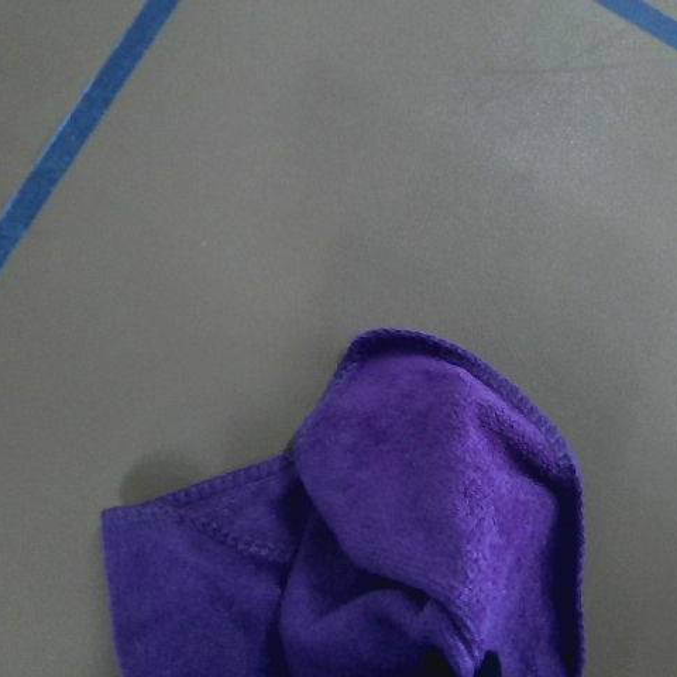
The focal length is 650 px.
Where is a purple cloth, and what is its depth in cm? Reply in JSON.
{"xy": [408, 543], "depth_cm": 18.0}
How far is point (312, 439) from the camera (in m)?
0.210
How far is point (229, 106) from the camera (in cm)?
23.2
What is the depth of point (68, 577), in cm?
21.4
